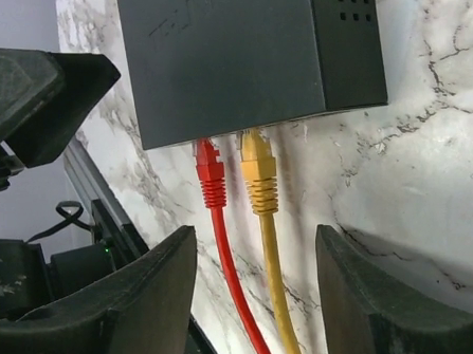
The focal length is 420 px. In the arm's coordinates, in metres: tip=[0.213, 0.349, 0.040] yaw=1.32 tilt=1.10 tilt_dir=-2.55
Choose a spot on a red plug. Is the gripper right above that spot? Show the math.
Red plug: at (211, 178)
Where the gripper would land: (311, 220)
Gap right in the image ~ -0.054 m
Gap up in the image ~ 0.009 m
Image right, in the arm's axes = (cos(yaw), sin(yaw)) = (cos(1.32), sin(1.32)) = (0.248, 0.969)
Image up, in the arm's axes = (-sin(yaw), cos(yaw)) = (-0.969, 0.248)
Move = gap right * image right + gap up * image up = -0.054 * (0.248, 0.969) + 0.009 * (-0.969, 0.248) = (-0.022, -0.050) m
New position = tip + move = (0.213, 0.349) + (-0.022, -0.050) = (0.191, 0.299) m
Distance to move = sqrt((-0.022)**2 + (-0.050)**2) = 0.055 m
Lined up (within 0.02 m)? 0.055 >= 0.02, so no
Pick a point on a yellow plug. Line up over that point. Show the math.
Yellow plug: at (259, 172)
Where the gripper would land: (311, 220)
Gap right in the image ~ -0.010 m
Gap up in the image ~ 0.019 m
Image right, in the arm's axes = (cos(yaw), sin(yaw)) = (cos(1.32), sin(1.32)) = (0.248, 0.969)
Image up, in the arm's axes = (-sin(yaw), cos(yaw)) = (-0.969, 0.248)
Move = gap right * image right + gap up * image up = -0.010 * (0.248, 0.969) + 0.019 * (-0.969, 0.248) = (-0.021, -0.005) m
New position = tip + move = (0.213, 0.349) + (-0.021, -0.005) = (0.192, 0.344) m
Distance to move = sqrt((-0.021)**2 + (-0.005)**2) = 0.022 m
Already lined up (within 0.02 m)? 0.022 >= 0.02, so no
